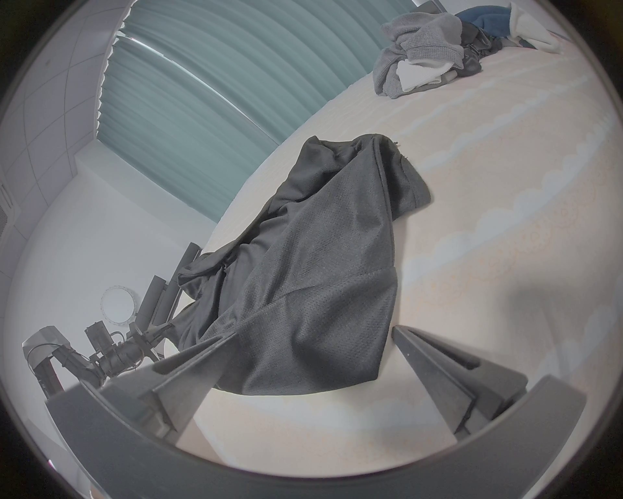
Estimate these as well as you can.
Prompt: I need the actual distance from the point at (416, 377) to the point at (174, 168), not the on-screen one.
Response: 2.59 metres.

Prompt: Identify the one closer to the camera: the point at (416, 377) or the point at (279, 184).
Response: The point at (416, 377).

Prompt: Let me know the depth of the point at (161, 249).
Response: 1.87 metres.

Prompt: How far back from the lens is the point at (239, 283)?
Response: 0.23 metres.

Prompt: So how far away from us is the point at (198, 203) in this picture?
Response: 2.09 metres.

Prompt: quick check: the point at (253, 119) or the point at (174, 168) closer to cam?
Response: The point at (253, 119).

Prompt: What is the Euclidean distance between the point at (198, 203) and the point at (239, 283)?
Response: 2.50 metres.

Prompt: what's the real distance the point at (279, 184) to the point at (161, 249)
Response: 2.50 metres.

